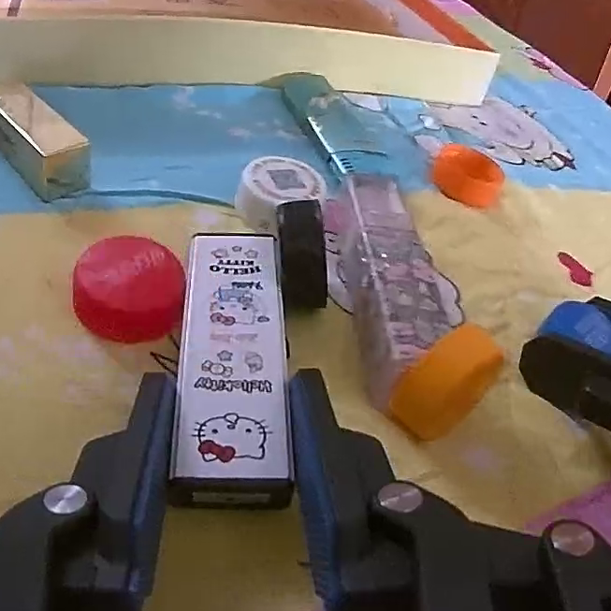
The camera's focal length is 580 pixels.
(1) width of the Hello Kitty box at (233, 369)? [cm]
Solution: 2.3 centimeters
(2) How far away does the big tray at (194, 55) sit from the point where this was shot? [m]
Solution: 0.248 meters
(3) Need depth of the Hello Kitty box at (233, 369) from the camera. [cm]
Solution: 12.1 centimeters
